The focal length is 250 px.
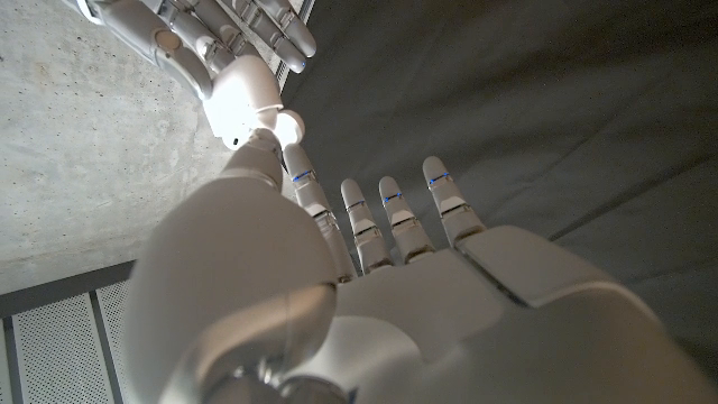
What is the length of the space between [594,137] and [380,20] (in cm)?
43.6

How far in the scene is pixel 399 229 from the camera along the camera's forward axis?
14.5cm

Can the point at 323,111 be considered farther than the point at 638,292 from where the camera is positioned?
Yes

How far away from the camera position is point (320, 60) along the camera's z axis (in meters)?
0.68

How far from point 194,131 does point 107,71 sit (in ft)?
0.83

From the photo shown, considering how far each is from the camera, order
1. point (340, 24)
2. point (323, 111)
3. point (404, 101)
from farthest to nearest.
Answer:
point (323, 111), point (340, 24), point (404, 101)

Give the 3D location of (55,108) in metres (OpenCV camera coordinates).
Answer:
(-0.689, -0.213, 0.578)

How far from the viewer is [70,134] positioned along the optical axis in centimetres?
63.0

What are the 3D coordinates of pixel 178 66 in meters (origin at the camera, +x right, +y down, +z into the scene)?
(-0.103, -0.077, 0.148)

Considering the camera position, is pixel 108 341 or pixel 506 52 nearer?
pixel 506 52

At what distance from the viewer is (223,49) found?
0.18 metres

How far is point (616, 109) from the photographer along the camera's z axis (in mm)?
336

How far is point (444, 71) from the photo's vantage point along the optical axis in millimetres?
471

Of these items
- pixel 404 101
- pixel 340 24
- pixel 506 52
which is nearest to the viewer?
pixel 506 52

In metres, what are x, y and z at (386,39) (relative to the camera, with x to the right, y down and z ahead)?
(0.071, -0.332, 0.535)

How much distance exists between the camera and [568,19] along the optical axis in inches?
13.71

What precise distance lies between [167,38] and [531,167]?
485 millimetres

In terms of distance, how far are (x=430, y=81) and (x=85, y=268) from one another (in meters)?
1.38

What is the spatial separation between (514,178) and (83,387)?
1396mm

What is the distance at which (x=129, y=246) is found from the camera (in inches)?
40.45

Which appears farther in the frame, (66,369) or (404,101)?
(66,369)

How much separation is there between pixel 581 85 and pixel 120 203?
4.065ft

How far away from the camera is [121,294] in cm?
101.7
